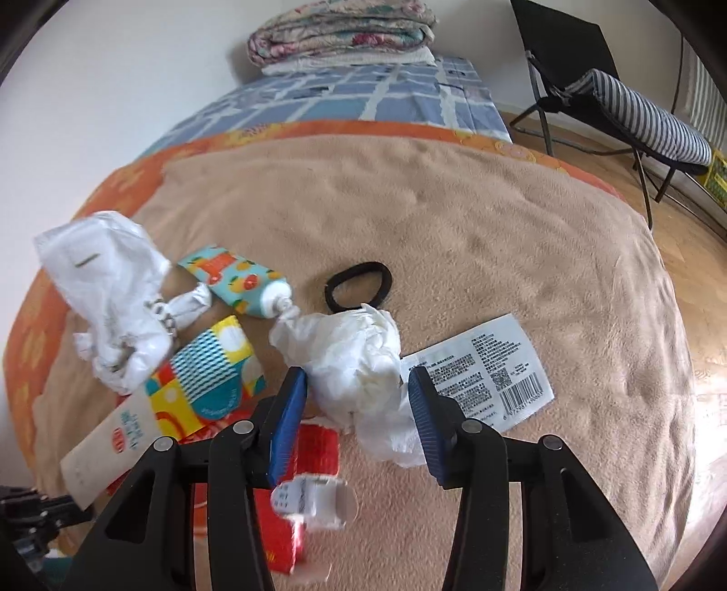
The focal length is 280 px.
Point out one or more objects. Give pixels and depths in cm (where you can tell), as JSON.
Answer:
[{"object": "folding chair", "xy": [626, 105]}, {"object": "teal fruit-print tube", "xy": [231, 277], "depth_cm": 17.1}, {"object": "white barcode label", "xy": [491, 368], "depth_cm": 13.5}, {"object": "crumpled white tissue", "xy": [350, 358], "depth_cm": 11.1}, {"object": "black hair tie", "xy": [358, 283]}, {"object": "crumpled white plastic bag", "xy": [108, 291]}]

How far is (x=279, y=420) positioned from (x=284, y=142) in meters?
0.309

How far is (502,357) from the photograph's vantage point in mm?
137

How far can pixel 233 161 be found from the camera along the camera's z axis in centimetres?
27.8

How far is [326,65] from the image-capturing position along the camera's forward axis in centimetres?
78.0

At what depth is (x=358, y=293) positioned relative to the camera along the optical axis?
0.167m

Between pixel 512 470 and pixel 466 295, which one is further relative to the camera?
pixel 466 295

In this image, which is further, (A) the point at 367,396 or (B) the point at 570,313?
(B) the point at 570,313

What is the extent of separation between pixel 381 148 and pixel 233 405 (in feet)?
0.872

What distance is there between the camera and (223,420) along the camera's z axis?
11.5cm

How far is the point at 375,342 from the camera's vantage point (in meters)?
0.116

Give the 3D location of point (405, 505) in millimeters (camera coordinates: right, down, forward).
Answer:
(23, 97, 105)

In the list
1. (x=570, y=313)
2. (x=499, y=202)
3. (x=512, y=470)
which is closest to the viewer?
(x=512, y=470)

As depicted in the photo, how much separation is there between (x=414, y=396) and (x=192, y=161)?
395 mm

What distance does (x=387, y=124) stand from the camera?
0.336 meters

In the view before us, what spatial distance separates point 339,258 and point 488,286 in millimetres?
99

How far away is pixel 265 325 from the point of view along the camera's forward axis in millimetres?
162

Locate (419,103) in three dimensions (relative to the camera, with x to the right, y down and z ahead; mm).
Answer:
(118, -382, 431)
